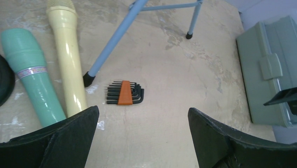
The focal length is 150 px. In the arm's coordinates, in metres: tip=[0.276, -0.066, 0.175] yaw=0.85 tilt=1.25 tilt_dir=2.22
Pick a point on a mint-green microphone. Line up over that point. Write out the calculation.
Mint-green microphone: pixel (32, 80)
Going straight down, the gripper lands at: (99, 123)
Error right in the picture ≈ -0.110 m
Error up in the picture ≈ 0.050 m
Picture right, in the arm's axes = (cos(yaw), sin(yaw)) = (cos(0.85), sin(0.85)) = (0.660, 0.751)
Picture up, in the arm's axes = (-sin(yaw), cos(yaw)) = (-0.751, 0.660)
Move = error right × picture right + error up × picture up = -0.110 × (0.660, 0.751) + 0.050 × (-0.751, 0.660) = (-0.110, -0.050) m
New position = tip + move = (0.276, -0.066) + (-0.110, -0.050) = (0.166, -0.116) m
Distance to move = √((-0.110)² + (-0.050)²) = 0.121 m
Lined up before moving (within 0.02 m)? 0.121 ≥ 0.02, so no
